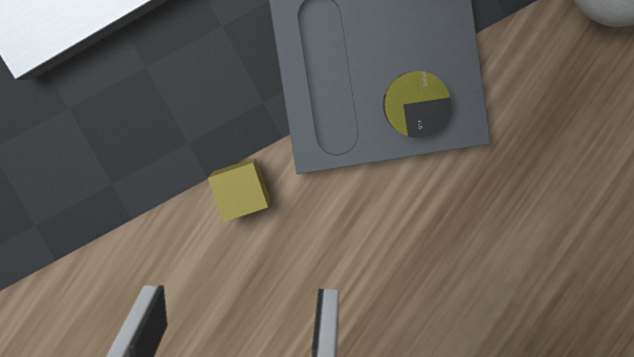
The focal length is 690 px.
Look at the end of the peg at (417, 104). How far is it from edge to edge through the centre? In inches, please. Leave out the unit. 1.5
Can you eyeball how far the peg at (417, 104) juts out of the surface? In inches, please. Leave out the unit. 0.4
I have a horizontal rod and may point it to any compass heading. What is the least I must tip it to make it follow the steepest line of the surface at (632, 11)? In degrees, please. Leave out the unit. 51
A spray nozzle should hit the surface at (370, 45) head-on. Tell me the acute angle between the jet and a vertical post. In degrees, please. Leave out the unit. 0
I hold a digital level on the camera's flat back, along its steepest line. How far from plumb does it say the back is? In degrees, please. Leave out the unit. 81
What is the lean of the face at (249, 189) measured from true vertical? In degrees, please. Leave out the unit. 90
